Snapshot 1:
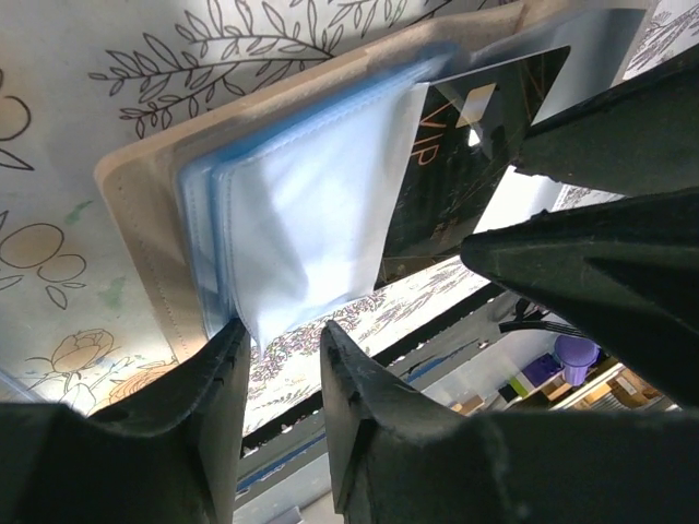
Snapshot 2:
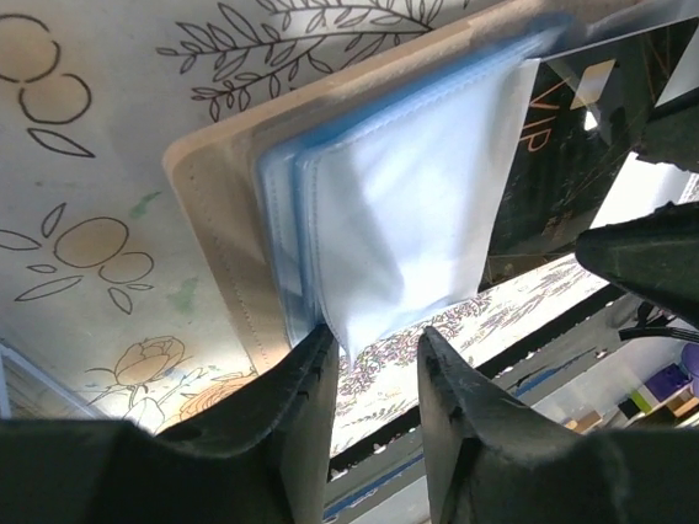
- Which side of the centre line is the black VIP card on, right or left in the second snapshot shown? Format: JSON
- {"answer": "right"}
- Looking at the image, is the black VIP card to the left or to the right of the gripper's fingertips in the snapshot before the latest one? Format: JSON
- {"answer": "right"}
